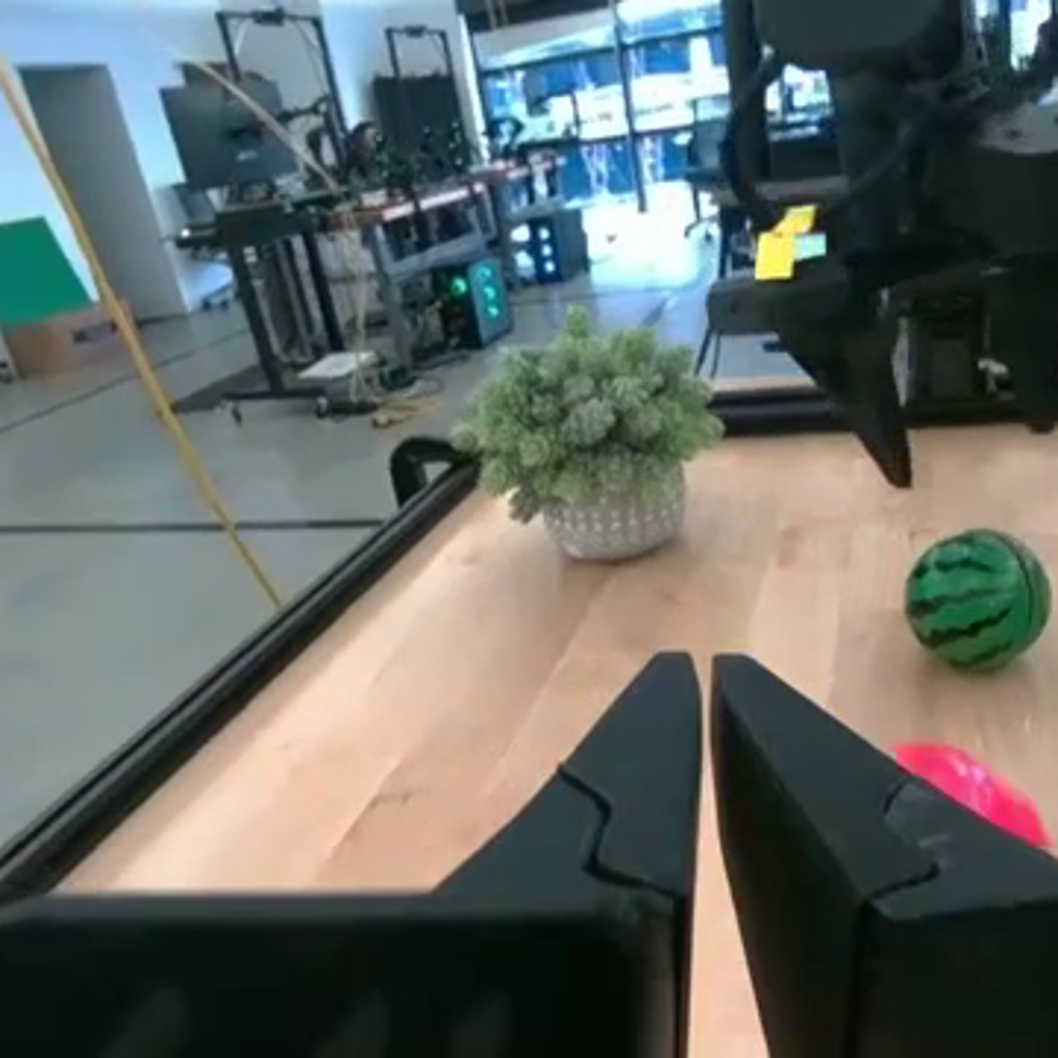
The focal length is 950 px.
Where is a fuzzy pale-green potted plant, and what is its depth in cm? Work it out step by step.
Pixel: (586, 427)
Edge pixels: (501, 364), (682, 489)
Apparent size = √((682 − 501)² + (489 − 364)²) = 220 px
True size ≈ 12.9 cm
Depth = focal length × true size / apparent size = 950 × 12.9 / 220 = 55.7 cm
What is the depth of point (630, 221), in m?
5.159
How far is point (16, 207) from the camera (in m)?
5.565
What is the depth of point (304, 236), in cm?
448.0
